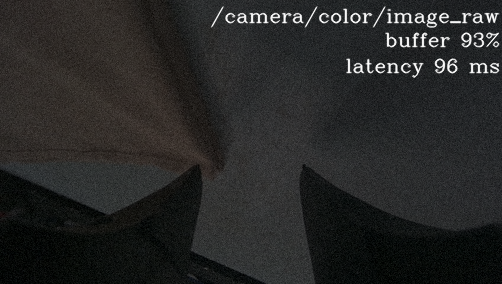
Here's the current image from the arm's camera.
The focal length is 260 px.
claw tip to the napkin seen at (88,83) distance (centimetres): 12.3
